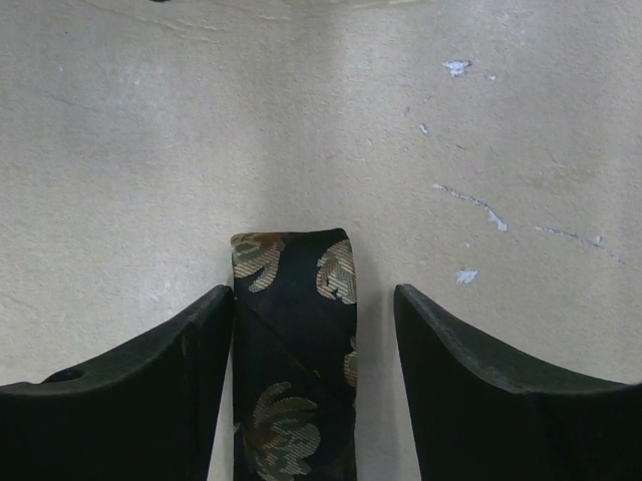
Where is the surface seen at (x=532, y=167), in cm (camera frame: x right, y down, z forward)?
(7.3, -2.5, 15.0)

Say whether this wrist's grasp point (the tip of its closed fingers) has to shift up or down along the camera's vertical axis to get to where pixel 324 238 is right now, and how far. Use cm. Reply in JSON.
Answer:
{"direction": "up", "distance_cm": 1.8}

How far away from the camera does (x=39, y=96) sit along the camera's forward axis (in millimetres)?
144

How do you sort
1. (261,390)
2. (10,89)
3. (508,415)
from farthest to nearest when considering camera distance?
1. (10,89)
2. (261,390)
3. (508,415)

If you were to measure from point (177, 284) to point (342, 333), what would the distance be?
0.216ft

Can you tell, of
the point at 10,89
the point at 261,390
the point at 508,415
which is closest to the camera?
the point at 508,415

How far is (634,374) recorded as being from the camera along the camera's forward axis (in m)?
0.160

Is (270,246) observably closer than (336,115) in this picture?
Yes

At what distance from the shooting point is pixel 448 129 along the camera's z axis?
0.148 meters

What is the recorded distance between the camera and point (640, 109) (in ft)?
0.488

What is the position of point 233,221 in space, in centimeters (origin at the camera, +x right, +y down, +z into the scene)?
(-3.0, -0.6, 15.0)

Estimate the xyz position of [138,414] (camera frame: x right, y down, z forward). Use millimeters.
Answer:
(-30, 28, 70)

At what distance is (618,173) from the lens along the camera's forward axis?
0.496 ft

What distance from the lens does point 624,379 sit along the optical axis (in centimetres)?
16.0

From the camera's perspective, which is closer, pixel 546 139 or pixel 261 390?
pixel 261 390

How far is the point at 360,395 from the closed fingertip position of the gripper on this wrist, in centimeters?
4.4

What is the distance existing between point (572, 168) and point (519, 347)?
66mm

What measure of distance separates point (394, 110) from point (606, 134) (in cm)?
7.4

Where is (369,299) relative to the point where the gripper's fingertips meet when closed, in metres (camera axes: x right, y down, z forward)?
(0.020, 0.003, 0.005)

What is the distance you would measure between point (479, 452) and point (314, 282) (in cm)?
6.1

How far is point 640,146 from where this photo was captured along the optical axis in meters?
0.150

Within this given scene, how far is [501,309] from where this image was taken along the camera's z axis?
0.512 feet

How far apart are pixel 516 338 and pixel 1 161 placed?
7.50 inches

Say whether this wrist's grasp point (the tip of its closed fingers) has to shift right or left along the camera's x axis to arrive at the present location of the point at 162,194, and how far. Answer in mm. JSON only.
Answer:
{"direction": "left", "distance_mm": 52}

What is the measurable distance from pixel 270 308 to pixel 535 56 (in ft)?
0.394

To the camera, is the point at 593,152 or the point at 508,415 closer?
the point at 508,415

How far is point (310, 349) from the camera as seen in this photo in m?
0.120
